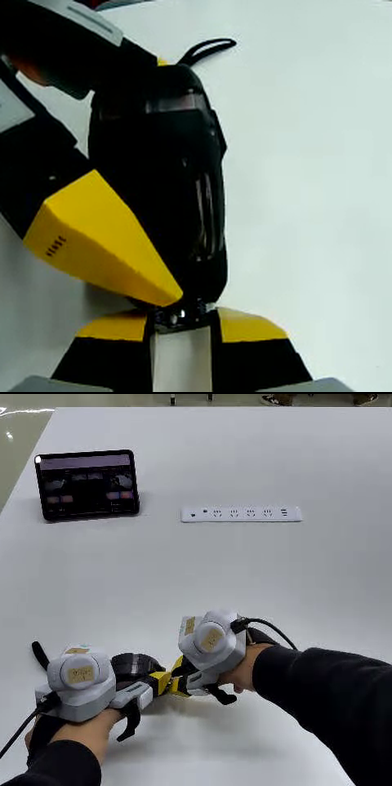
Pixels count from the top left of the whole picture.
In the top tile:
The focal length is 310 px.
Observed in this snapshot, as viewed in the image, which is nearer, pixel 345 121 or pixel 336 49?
pixel 345 121

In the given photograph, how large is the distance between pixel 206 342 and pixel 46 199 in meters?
0.098

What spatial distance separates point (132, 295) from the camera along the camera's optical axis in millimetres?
87

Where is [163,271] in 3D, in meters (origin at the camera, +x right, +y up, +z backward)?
(-0.009, -0.022, -0.088)

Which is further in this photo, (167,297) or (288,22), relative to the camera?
(288,22)

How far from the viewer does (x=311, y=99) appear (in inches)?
8.87

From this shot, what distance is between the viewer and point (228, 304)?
13.8 centimetres

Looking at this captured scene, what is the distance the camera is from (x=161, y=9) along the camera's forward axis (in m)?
0.355

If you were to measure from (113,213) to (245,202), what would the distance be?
104mm

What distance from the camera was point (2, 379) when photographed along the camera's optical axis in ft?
0.365

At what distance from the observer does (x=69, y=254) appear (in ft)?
0.249

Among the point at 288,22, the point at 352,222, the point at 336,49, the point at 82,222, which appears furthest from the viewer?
the point at 288,22

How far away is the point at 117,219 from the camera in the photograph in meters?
0.081

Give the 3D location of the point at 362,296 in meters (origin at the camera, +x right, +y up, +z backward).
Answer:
(0.085, -0.053, -0.135)

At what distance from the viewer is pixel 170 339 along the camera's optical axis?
129 millimetres

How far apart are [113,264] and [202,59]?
238 millimetres

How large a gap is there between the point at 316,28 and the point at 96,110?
323 millimetres
